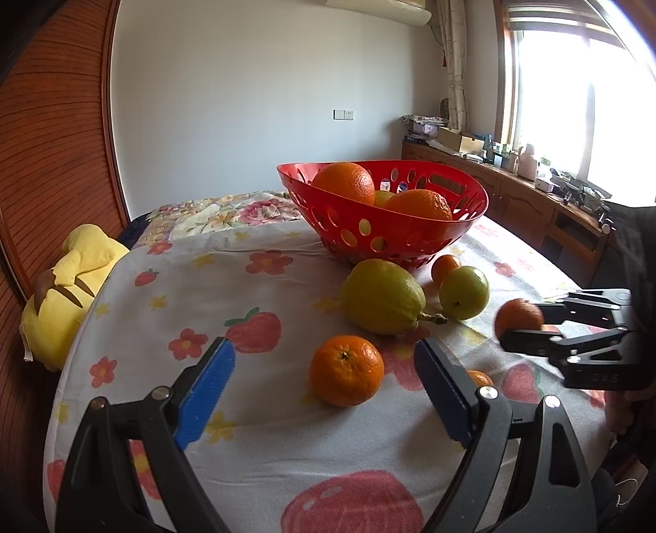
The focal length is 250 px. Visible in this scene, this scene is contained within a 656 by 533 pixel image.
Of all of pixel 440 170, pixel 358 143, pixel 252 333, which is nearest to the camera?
pixel 252 333

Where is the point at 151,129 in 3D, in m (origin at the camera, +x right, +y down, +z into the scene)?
(-1.358, -1.104, 1.364)

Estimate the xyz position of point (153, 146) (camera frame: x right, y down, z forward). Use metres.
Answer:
(-1.355, -0.981, 1.457)

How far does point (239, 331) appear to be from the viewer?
7.87 inches

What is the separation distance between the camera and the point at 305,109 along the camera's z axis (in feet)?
5.480

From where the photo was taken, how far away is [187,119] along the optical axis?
56.75 inches

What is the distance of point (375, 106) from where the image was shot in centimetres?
177.8

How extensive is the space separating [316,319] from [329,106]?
2.013 m

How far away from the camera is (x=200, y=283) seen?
0.250 m

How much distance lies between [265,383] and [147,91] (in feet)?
7.218

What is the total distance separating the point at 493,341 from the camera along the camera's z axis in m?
0.188

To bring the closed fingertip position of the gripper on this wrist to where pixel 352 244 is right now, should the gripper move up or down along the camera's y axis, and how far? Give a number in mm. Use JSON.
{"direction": "up", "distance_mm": 59}

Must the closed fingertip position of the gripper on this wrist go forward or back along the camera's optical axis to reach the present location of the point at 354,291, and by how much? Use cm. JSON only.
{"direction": "forward", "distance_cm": 5.2}

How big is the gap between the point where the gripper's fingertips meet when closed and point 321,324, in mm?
80

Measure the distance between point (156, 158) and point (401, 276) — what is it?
7.028ft

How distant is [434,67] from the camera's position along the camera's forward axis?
1607 millimetres

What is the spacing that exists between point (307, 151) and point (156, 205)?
4.456 feet

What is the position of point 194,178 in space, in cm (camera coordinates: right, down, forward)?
(-105.6, -74.7, 173.4)

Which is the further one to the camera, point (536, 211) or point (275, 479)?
point (536, 211)

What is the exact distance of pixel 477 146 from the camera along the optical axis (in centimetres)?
140.6

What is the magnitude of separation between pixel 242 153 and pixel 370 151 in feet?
3.580

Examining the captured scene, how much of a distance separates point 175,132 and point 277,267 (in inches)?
76.37

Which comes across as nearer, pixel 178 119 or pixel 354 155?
pixel 178 119

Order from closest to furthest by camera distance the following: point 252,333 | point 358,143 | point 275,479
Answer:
point 275,479 < point 252,333 < point 358,143

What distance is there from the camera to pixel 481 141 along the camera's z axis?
1.388m

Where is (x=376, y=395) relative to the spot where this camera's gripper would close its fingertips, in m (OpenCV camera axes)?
(0.034, 0.050, 0.024)

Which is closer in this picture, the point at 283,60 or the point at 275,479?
the point at 275,479
